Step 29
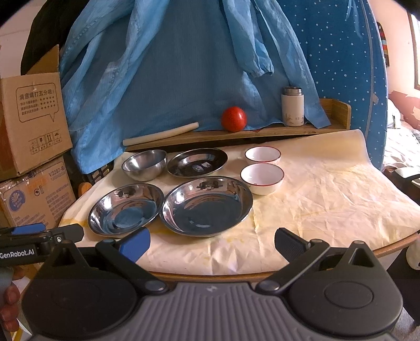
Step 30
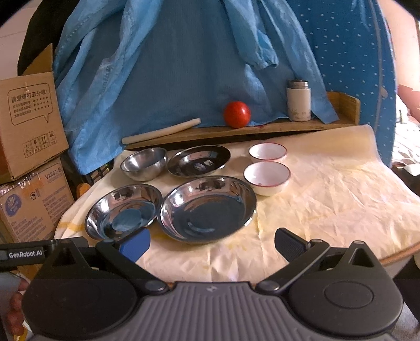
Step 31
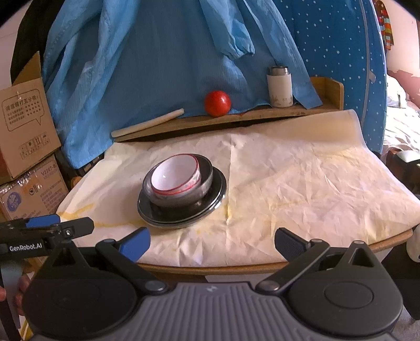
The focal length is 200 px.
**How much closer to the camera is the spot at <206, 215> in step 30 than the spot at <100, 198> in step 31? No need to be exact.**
3 in.

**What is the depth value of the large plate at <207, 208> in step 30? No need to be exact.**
13 in.

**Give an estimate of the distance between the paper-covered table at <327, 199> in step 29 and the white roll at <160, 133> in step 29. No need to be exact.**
18 in.

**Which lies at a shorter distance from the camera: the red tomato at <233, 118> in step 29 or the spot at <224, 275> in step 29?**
The spot at <224, 275> in step 29.

